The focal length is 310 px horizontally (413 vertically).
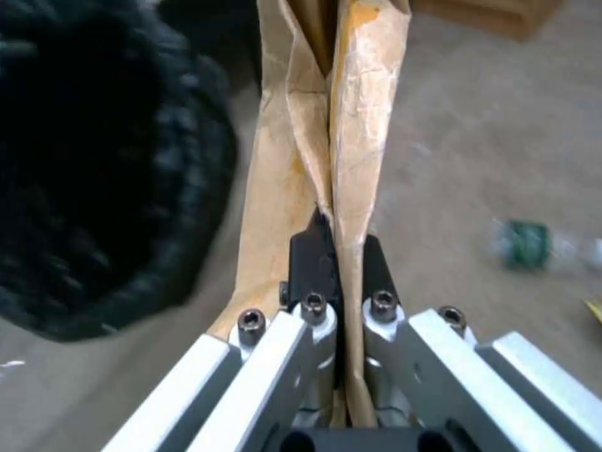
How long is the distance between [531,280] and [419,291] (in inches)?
7.46

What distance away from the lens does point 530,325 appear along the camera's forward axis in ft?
1.626

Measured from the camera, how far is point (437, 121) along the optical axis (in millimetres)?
813

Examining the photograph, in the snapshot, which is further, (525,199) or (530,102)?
(530,102)

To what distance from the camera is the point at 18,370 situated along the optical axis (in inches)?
24.85

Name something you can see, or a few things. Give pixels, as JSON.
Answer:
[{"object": "paper bag", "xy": [313, 144]}, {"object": "bin", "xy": [92, 169]}]

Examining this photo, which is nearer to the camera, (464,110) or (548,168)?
(548,168)

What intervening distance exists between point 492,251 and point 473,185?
0.142 metres

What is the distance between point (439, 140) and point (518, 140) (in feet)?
0.577

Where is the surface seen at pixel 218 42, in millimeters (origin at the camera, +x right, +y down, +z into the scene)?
(-217, -362, 807)

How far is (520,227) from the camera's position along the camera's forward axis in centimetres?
54.0

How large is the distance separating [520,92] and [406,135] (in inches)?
12.72

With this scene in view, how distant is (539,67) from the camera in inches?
34.02

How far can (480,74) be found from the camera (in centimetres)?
89.6

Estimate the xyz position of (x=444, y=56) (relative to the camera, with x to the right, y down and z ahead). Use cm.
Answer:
(45.9, -40.7, 98.3)

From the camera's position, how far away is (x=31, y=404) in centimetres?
58.3

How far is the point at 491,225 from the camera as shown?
0.612 m

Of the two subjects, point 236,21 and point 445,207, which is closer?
point 445,207
